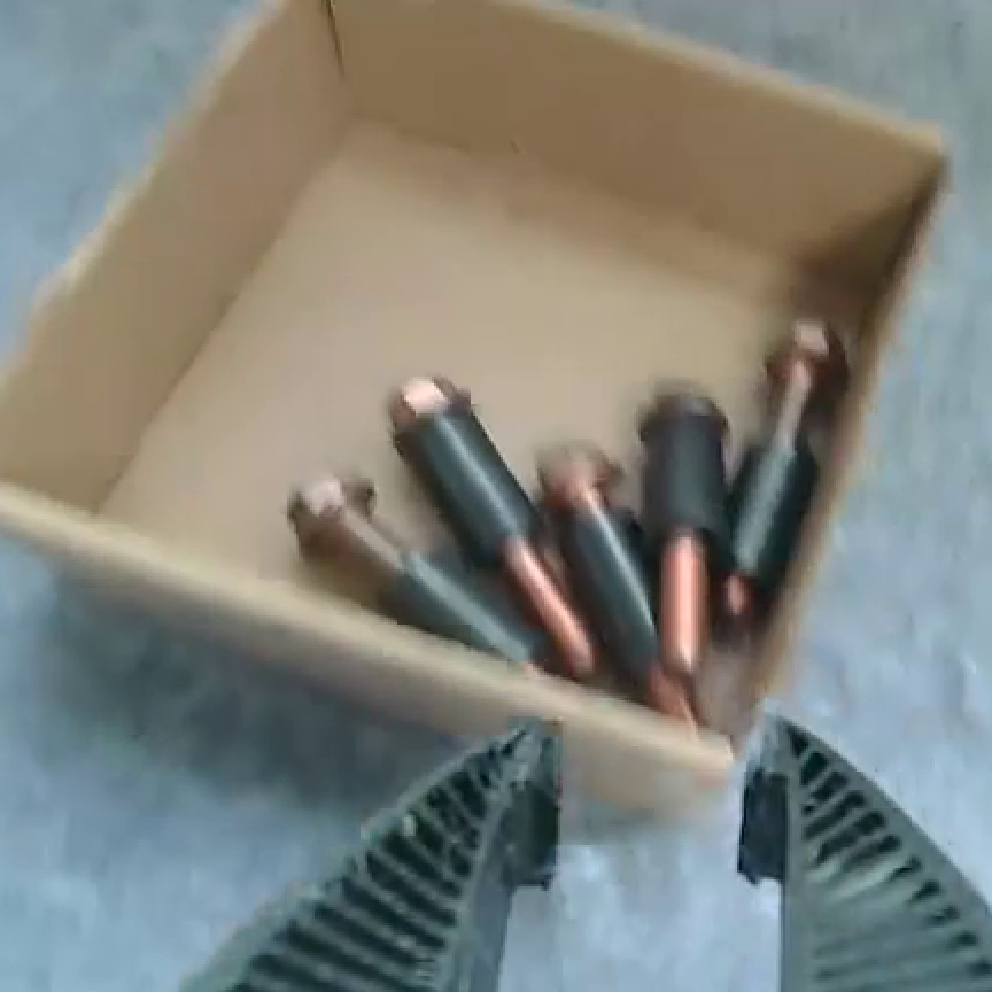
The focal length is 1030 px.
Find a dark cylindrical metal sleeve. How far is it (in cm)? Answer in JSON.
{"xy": [446, 446], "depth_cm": 22.3}
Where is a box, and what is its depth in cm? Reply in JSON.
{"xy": [554, 207], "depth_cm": 27.1}
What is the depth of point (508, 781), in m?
0.114
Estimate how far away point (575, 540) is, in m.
0.221
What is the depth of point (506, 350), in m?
0.255
